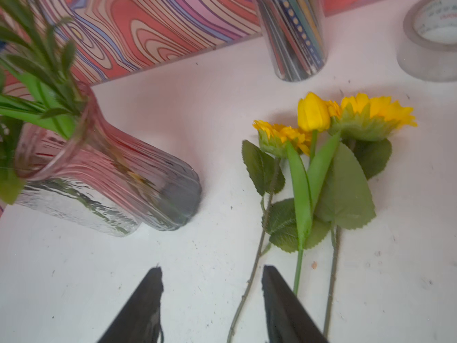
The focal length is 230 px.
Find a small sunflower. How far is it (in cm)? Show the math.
Location: (366, 118)
Opposite edges: (369, 98), (375, 140)
Size in the image = sqrt((375 - 369)**2 + (140 - 98)**2) = 42 px
Real size ~ 4.6 cm
Distance from the camera = focal length * real size / size in the image = 230 * 4.6 / 42 = 25.2 cm
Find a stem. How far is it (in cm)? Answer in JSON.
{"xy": [277, 159], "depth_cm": 31.6}
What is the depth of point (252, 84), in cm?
42.1
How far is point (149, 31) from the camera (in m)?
0.560
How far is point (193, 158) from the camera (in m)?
0.409
